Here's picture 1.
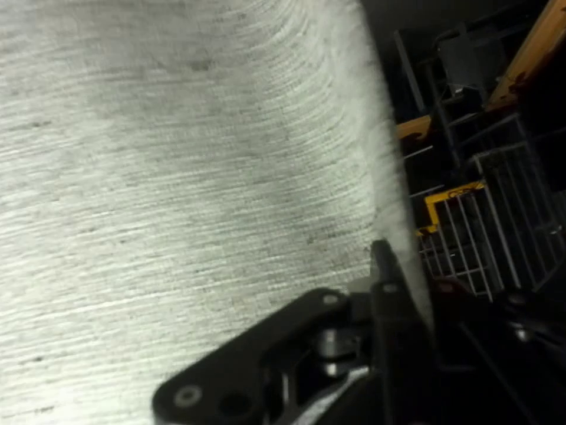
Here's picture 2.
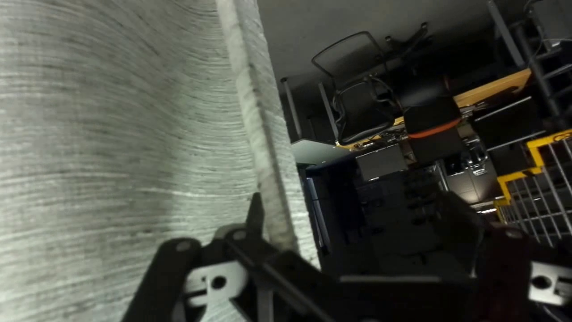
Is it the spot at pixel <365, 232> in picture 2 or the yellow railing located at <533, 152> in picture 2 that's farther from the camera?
The spot at pixel <365, 232> in picture 2 sits farther back.

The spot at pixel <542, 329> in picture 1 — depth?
Its depth is about 4.2 inches.

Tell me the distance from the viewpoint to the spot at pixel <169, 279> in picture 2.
That's 3.7 inches.

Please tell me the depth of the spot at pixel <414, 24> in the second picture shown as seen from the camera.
It's 122.4 inches away.

